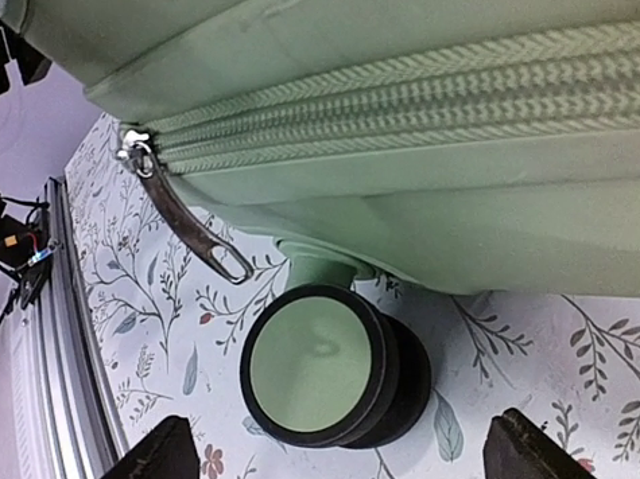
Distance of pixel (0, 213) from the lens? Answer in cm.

51 cm.

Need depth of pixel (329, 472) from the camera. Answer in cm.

17 cm.

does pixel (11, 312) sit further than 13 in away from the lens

Yes.

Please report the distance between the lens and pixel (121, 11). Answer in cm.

7 cm.

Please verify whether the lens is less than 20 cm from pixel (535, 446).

Yes.

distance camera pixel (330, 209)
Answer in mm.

109 mm.

